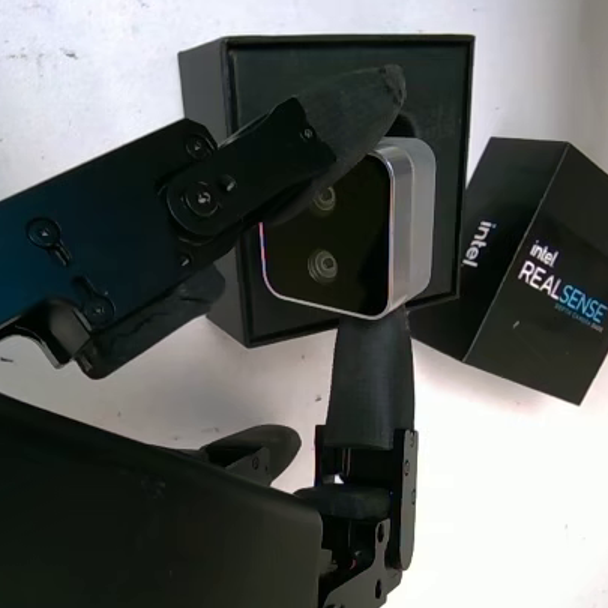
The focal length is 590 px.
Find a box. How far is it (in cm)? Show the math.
Location: (563, 248)
Opposite edges: (495, 374), (590, 161)
Apparent size = sqrt((590 - 495)^2 + (374 - 161)^2) = 233 px
Physical size ≈ 9.2 cm
Distance = focal length * physical size / apparent size = 590 * 9.2 / 233 = 23.3 cm
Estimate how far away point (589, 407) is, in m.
0.356
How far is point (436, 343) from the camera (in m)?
0.250
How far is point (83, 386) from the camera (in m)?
0.203
